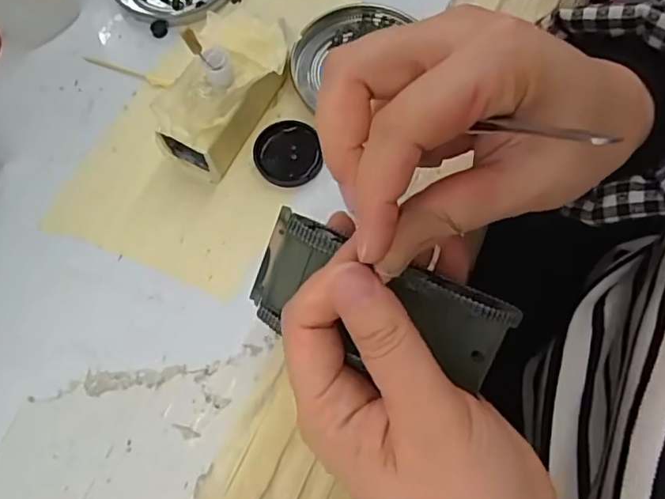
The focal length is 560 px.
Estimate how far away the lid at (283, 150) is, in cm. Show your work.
Edge pixels: (252, 154), (322, 154)
True size ≈ 3.6 cm
Size in pixels = 322 − 252 = 70 px
Depth = focal length × true size ÷ size in pixels = 560 × 3.6 ÷ 70 = 28.8 cm
